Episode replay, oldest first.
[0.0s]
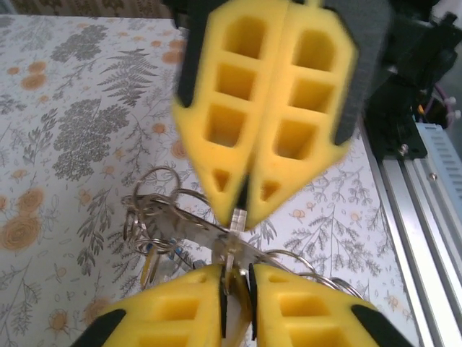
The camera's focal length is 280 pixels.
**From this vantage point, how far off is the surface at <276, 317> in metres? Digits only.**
0.060

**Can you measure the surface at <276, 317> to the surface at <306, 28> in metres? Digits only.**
0.071

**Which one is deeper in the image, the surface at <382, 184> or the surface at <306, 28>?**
surface at <382, 184>

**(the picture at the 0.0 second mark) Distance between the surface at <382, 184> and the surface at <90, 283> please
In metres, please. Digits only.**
0.368

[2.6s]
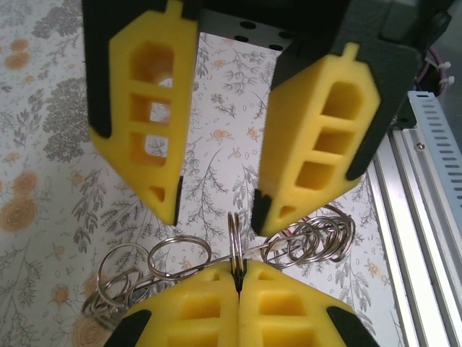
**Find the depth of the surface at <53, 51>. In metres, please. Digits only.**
0.471

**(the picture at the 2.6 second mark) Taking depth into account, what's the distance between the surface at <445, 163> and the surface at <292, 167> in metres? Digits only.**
0.379

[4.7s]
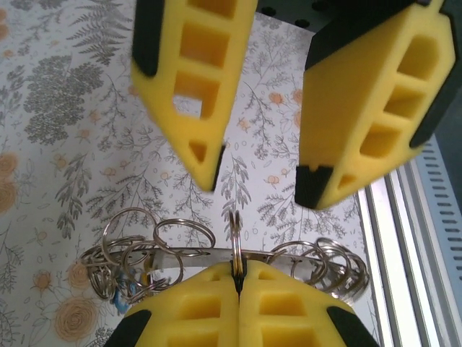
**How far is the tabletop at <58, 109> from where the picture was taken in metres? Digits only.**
0.380

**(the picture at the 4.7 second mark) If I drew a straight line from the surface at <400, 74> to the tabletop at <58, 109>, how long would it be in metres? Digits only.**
0.422

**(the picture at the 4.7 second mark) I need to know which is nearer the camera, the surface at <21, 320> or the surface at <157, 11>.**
surface at <157, 11>

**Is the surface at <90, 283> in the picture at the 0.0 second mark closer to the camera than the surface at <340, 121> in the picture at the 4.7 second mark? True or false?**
False

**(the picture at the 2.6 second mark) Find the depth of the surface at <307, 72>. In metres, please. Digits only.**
0.081

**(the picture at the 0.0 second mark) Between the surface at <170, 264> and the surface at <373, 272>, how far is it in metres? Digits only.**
0.220

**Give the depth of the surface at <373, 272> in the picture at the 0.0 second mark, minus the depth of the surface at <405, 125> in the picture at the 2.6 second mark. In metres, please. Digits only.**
-0.078

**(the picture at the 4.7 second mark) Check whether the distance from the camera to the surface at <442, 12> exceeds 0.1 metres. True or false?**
False

